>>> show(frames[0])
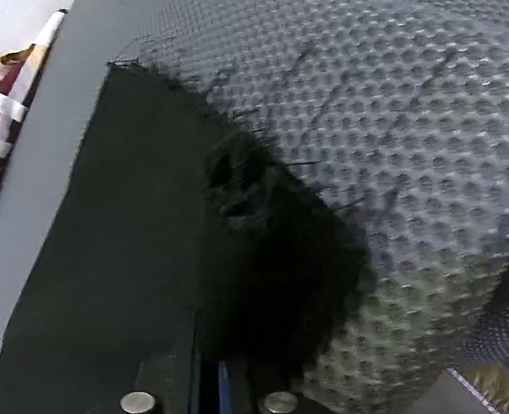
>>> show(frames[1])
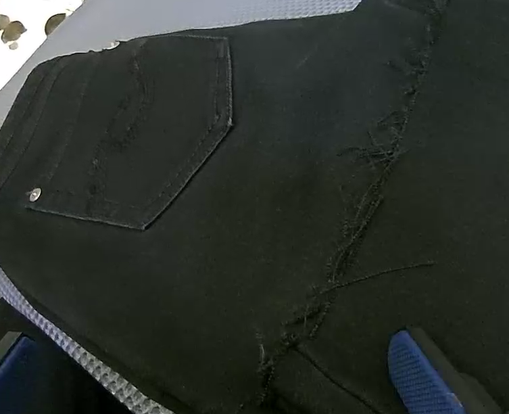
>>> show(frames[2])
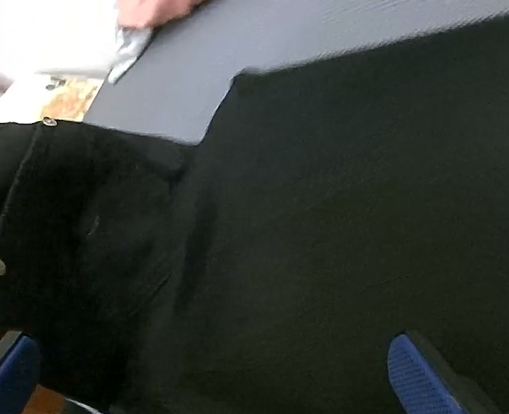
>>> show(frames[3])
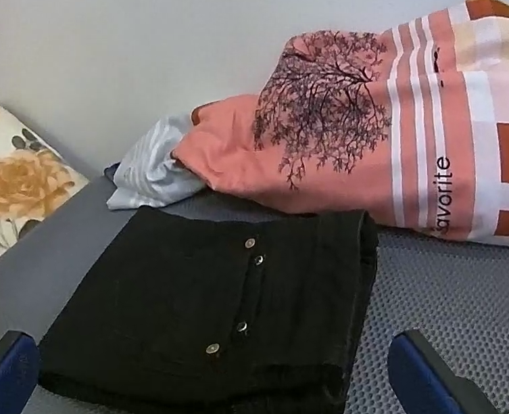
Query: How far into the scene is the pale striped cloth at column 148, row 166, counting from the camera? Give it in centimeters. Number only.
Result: 53.0
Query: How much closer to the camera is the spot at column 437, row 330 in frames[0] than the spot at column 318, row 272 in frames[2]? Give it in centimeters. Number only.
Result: 8.3
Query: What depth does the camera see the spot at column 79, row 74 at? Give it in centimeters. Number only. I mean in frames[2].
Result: 98.5
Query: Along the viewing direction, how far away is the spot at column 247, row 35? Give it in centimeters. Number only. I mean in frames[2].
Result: 38.5
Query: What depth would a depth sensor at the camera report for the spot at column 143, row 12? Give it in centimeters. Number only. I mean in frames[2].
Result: 59.1
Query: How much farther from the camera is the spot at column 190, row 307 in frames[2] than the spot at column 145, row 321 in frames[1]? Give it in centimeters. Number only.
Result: 6.2
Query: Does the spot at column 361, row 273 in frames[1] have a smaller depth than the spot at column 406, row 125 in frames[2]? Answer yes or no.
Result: Yes
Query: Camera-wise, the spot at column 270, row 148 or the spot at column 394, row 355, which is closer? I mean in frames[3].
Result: spot at column 394, row 355
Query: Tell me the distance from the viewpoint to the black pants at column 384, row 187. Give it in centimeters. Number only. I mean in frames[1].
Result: 14.1
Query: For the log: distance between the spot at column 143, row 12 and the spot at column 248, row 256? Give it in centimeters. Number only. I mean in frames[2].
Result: 53.7
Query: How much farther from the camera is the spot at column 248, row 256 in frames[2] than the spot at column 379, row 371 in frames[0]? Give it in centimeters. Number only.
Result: 11.0
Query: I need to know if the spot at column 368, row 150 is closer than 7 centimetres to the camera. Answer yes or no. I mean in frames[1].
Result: No
